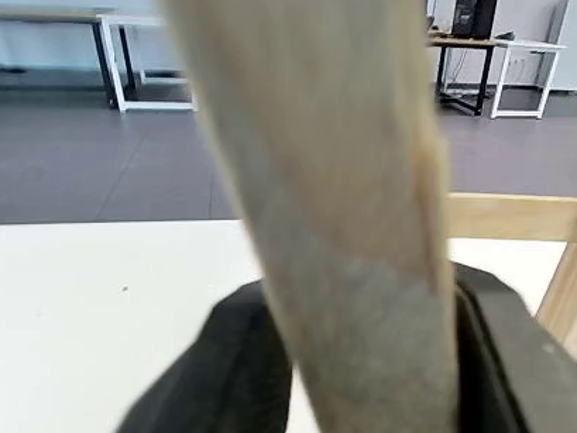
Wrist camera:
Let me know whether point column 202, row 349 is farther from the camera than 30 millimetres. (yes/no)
Yes.

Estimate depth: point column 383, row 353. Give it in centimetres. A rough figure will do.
Approximately 6 centimetres.

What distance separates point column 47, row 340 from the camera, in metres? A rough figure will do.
Point column 47, row 340 sits about 0.33 metres away.

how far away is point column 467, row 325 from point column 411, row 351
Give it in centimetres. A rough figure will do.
My estimate is 1 centimetre.

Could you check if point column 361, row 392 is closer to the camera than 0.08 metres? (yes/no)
Yes.

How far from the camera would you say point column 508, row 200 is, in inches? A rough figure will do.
It's roughly 7 inches from the lens.

